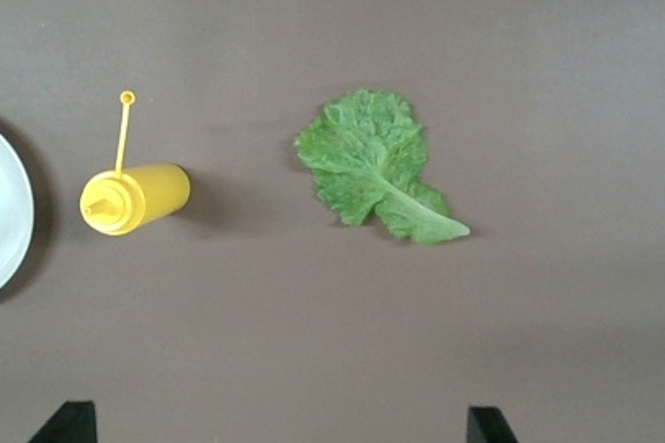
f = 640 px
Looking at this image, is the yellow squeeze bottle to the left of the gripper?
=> yes
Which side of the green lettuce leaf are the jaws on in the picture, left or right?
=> left
